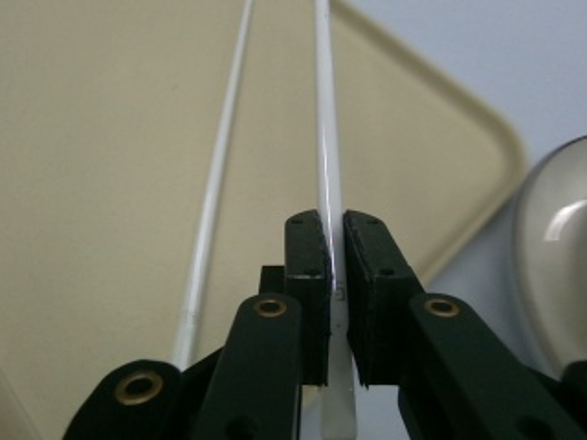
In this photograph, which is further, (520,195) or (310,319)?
(520,195)

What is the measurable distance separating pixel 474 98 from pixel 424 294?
0.189 metres

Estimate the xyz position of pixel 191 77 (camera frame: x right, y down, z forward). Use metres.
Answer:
(-0.057, -0.080, 0.223)

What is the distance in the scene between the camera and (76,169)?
0.612ft

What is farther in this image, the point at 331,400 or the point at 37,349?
the point at 37,349

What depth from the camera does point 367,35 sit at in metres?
0.251

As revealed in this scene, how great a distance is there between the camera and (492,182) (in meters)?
0.208

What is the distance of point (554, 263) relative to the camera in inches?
6.22

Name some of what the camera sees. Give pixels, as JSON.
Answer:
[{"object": "stick", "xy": [327, 154]}]

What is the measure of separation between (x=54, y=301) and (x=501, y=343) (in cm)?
15.9

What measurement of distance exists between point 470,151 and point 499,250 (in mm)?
59

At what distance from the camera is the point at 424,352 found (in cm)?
6.4

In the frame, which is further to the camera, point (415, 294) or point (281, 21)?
point (281, 21)

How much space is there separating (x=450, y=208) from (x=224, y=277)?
115 mm

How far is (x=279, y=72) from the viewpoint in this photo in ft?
0.763

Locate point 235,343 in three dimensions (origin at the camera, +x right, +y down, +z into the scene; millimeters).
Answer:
(-9, 19, 62)

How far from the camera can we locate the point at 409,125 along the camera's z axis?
223mm

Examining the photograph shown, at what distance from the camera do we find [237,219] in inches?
7.18
